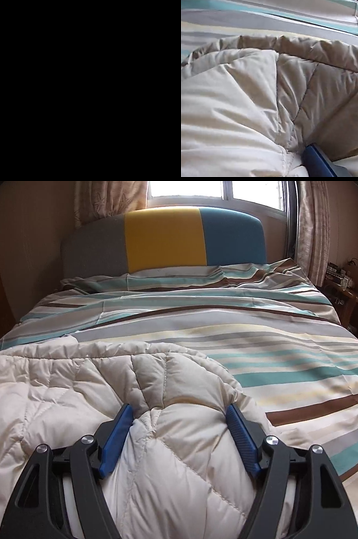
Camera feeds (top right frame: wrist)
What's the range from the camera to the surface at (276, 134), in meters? 0.103 m
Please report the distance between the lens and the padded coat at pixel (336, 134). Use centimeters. 11.6 cm
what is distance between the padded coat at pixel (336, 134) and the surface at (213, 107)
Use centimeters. 7.4 cm
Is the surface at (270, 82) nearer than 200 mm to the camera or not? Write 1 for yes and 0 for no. 1
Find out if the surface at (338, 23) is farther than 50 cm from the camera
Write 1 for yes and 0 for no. 0
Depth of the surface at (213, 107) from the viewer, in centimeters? 8.8 cm
